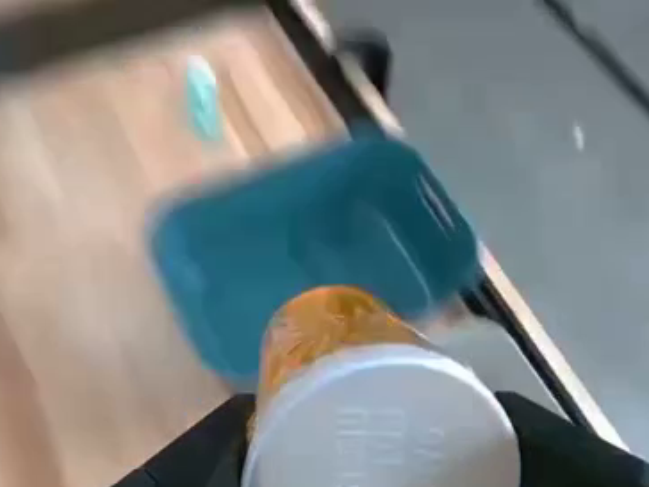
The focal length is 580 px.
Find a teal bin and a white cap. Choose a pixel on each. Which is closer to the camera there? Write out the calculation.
Teal bin: pixel (345, 218), depth: about 47.8 cm
White cap: pixel (384, 468), depth: about 8.4 cm
Comparison: 8.4 < 47.8
Answer: white cap
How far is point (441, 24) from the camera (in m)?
1.861
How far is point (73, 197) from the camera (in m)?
0.478
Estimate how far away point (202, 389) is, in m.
0.417
